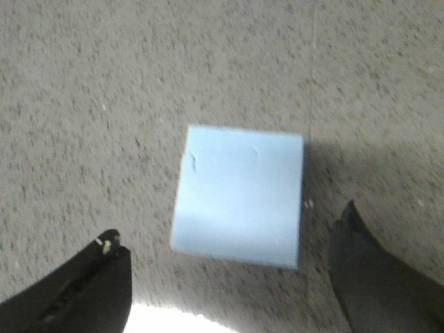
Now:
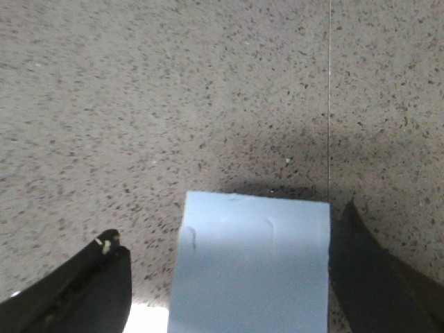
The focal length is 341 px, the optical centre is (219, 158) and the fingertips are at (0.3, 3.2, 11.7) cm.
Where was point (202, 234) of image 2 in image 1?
[201, 161]
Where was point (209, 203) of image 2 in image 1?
[206, 136]
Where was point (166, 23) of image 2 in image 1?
[172, 0]
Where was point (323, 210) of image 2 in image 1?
[298, 143]
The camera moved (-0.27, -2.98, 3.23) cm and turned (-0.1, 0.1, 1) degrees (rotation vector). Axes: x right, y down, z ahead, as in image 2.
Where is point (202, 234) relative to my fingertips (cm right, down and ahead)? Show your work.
In image 1: (201, 161)
Lens distortion: small
Without the rotation = (201, 161) rotated by (0.1, -0.1, -1) degrees = (200, 161)
Parallax in y = 161 − 234 = -73 px
Pixels from centre = 161 − 158 = 3 px
Depth = (focal length × move down − pixels from centre × move ahead) / parallax = (341 × (-2.98) − 3 × 3.23) / (-73) = (-1016.18 − 9.69) / (-73) = -1025.87 / (-73) = 14.1 cm
Right of the camera = (x − centre x) × depth / focal length = (202 − 219) × 14.1 / 341 = -0.7 cm
Down from the camera = (y − centre y) × depth / focal length = (234 − 158) × 14.1 / 341 = 3.1 cm
Offset = (right, down, depth) − fingertips = (-0.7, 3.1, 14.1) − (0.3, 3.2, 11.7) = (-1.0, -0.1, 2.4) cm
Between the fingers? no
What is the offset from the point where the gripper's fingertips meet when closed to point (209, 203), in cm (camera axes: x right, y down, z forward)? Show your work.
In image 1: (206, 136)
Lens distortion: small
Without the rotation = (206, 136) rotated by (0.1, -0.1, -1) degrees = (205, 136)
Parallax in y = 136 − 203 = -67 px
Pixels from centre = 136 − 158 = -22 px
Depth = (focal length × move down − pixels from centre × move ahead) / parallax = (341 × (-2.98) − (-22) × 3.23) / (-67) = (-1016.18 − (-71.06)) / (-67) = -945.12 / (-67) = 14.1 cm
Right of the camera = (x − centre x) × depth / focal length = (209 − 219) × 14.1 / 341 = -0.4 cm
Down from the camera = (y − centre y) × depth / focal length = (203 − 158) × 14.1 / 341 = 1.9 cm
Offset = (right, down, depth) − fingertips = (-0.4, 1.9, 14.1) − (0.3, 3.2, 11.7) = (-0.7, -1.3, 2.4) cm
Between the fingers? no
